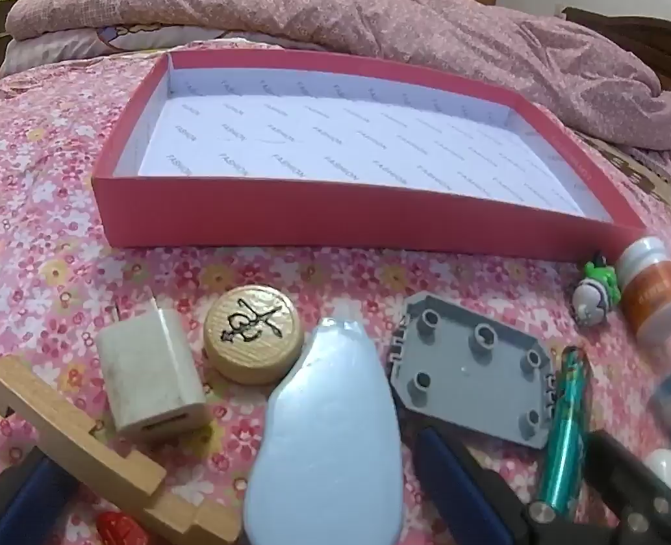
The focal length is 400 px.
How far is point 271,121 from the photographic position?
22.8 cm

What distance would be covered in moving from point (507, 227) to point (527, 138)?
18.4 centimetres

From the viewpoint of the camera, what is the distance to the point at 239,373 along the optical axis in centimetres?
10.9

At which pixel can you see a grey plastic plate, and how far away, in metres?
(477, 369), 0.132 metres

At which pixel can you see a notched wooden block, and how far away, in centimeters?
[97, 447], 7.2 centimeters

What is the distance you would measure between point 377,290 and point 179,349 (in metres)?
0.080

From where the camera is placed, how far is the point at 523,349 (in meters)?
0.143

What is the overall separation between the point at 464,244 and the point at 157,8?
2.340ft

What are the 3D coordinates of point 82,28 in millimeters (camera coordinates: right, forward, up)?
(-455, 558, 503)

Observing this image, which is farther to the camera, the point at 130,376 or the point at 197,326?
the point at 197,326

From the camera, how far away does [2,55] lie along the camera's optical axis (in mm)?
971

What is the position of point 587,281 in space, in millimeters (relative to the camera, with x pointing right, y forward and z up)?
(124, 166, -1)

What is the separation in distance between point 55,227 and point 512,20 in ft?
2.949

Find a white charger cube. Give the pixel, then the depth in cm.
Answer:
(152, 382), 8.6 cm

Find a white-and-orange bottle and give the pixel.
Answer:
(655, 291)

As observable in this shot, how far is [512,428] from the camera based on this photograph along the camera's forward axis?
0.119m

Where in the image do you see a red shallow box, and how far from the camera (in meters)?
[330, 219], 0.144 meters

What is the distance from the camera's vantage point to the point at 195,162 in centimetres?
18.5

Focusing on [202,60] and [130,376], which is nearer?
[130,376]

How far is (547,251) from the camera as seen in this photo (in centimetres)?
17.4

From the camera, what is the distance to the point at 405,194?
0.452 ft

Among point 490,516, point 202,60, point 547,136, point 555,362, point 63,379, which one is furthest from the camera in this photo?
point 547,136
